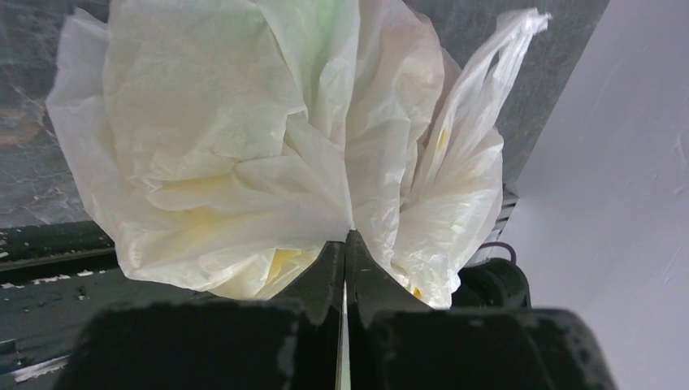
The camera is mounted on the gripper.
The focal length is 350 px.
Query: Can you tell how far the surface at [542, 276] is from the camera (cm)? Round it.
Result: 61 centimetres
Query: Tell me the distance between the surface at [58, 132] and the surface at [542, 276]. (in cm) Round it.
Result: 67 centimetres
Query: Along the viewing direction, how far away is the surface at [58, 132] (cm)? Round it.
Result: 15 centimetres
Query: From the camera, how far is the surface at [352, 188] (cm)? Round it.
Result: 17 centimetres
